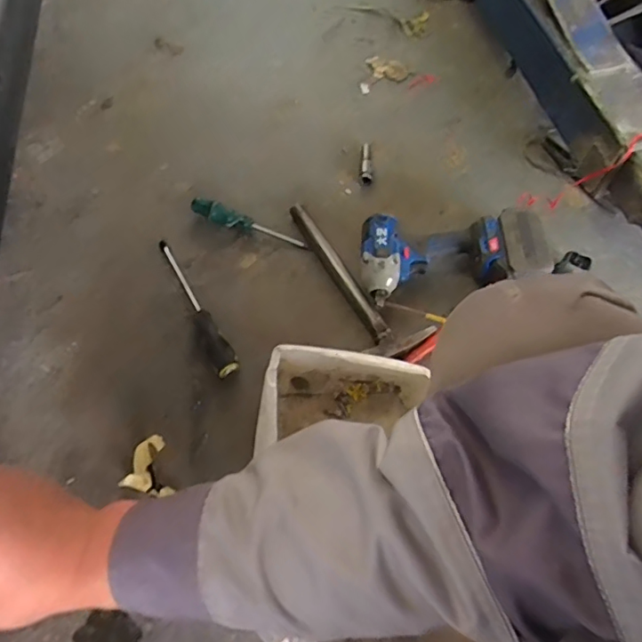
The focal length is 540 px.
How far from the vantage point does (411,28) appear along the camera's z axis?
3.409ft

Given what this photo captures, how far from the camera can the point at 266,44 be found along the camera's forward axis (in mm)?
1024

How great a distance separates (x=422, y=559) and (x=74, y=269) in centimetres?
70.7

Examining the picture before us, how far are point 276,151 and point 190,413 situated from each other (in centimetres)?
46.5

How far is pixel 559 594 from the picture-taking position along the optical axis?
0.727 feet

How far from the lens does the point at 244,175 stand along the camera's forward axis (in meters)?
0.879

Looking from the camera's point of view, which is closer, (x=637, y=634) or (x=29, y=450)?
(x=637, y=634)

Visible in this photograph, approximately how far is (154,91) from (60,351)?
507 mm

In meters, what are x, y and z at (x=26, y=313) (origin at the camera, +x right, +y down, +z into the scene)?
(-0.419, -0.011, 0.767)

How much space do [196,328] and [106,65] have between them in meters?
0.598

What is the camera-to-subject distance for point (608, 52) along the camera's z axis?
0.763m

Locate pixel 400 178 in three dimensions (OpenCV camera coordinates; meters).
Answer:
(0.129, -0.231, 0.875)

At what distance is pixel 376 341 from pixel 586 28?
55.0 cm

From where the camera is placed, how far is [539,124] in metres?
0.913

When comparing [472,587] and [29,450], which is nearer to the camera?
[472,587]

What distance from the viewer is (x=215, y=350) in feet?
2.351

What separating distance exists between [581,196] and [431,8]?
21.29 inches

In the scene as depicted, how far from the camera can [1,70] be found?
48.5 cm

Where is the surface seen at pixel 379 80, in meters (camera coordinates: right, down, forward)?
(0.105, -0.436, 0.978)

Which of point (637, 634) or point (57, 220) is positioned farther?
point (57, 220)

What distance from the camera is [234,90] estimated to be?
0.959m

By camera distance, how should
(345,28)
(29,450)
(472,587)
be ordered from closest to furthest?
(472,587) < (29,450) < (345,28)

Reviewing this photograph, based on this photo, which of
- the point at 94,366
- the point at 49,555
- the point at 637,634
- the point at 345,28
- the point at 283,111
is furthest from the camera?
the point at 345,28
